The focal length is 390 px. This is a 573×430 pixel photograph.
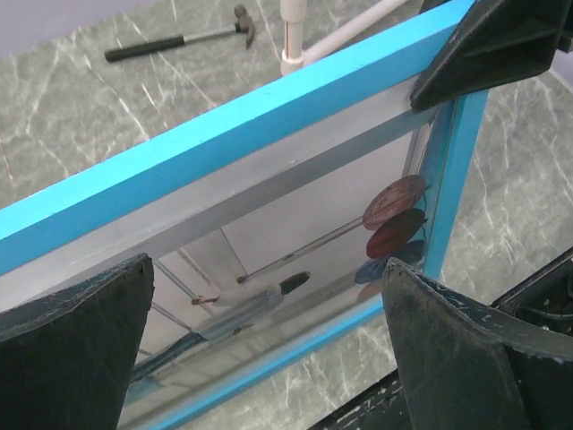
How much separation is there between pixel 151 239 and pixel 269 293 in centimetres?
13.5

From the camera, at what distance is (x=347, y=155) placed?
240mm

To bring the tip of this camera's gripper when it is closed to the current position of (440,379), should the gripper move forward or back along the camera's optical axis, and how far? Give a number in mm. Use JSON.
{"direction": "back", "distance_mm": 54}

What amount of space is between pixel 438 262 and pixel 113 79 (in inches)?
21.57

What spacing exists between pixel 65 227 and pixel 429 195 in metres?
0.263

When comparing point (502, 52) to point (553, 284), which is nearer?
point (502, 52)

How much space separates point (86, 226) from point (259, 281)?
0.487 ft

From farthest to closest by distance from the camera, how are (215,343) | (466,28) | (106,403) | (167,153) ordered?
1. (215,343)
2. (466,28)
3. (167,153)
4. (106,403)

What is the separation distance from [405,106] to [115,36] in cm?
59.0

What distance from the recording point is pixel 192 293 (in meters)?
0.270

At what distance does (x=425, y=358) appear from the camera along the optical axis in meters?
0.103

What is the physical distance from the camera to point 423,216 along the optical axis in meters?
0.342

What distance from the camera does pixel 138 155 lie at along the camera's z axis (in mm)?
176

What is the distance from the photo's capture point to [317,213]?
273 mm

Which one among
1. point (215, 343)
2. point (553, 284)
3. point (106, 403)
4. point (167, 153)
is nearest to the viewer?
point (106, 403)

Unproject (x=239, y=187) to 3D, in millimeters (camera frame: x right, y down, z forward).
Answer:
(-26, -15, 215)

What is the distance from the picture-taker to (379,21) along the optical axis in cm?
67.2

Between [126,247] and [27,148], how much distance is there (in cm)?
47.0

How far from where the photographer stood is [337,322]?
43.1cm

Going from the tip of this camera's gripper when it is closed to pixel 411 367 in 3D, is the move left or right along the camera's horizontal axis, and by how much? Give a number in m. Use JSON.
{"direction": "right", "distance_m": 0.045}

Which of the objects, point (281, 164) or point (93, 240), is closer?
point (93, 240)

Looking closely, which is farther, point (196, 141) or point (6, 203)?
point (6, 203)

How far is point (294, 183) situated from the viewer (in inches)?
9.33

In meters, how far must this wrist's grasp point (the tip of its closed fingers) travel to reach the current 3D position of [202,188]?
0.072

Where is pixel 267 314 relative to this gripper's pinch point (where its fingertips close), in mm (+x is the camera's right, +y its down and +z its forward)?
(-10, 71, 197)

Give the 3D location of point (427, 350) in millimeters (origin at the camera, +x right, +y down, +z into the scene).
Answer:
(37, 36, 102)

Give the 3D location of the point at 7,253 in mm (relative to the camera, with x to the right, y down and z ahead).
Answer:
(-124, 17, 169)
